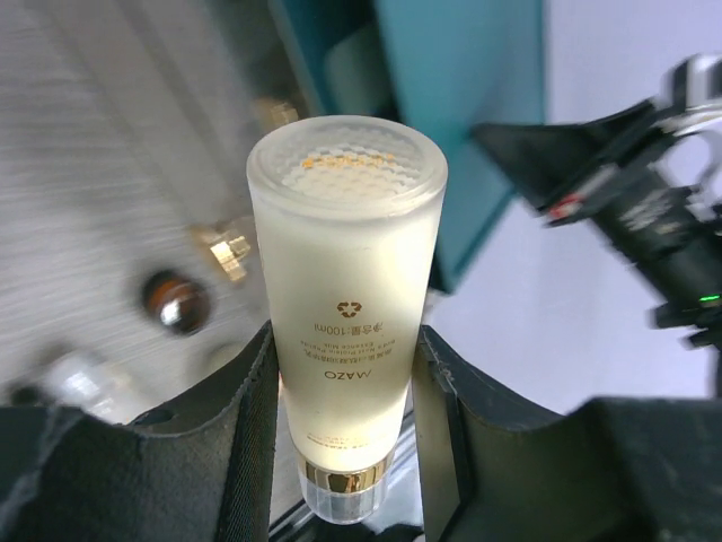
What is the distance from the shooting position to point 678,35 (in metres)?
0.52

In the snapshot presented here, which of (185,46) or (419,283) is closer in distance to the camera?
(419,283)

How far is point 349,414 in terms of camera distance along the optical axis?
0.12m

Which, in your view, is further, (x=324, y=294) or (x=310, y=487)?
(x=310, y=487)

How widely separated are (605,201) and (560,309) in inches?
15.96

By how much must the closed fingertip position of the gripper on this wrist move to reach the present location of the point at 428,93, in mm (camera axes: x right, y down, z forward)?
(47, -137, 141)

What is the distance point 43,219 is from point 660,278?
16.02 inches

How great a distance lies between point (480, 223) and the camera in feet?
1.30

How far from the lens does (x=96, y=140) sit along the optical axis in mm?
284

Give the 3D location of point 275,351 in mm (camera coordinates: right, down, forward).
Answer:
(-24, 22, 123)

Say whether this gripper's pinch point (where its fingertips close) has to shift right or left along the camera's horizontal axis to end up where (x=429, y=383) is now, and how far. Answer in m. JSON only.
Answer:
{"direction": "right", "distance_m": 0.017}

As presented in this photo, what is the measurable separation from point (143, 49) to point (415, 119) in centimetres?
18.8

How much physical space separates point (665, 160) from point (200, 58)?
1.783 feet

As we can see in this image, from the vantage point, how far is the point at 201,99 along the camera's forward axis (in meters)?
0.33

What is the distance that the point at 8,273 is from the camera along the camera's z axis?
0.26 metres

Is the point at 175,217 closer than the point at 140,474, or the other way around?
the point at 140,474

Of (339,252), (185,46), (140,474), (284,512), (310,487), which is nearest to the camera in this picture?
(140,474)

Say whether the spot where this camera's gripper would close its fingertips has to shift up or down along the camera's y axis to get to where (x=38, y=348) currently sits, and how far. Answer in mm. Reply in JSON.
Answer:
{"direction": "down", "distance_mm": 30}

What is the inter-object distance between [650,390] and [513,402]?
0.67m

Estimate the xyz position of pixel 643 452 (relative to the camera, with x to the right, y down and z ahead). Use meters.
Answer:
(0.021, 0.013, 0.033)

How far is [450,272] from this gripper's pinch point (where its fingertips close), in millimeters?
236

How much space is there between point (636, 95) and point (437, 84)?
0.40m

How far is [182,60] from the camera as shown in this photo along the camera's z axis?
1.031 ft

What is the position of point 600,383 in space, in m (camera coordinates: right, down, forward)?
(0.354, 0.163, 0.652)

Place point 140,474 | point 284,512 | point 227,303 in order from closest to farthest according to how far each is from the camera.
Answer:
point 140,474 → point 227,303 → point 284,512

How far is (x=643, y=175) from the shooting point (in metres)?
0.30

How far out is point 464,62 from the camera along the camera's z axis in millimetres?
316
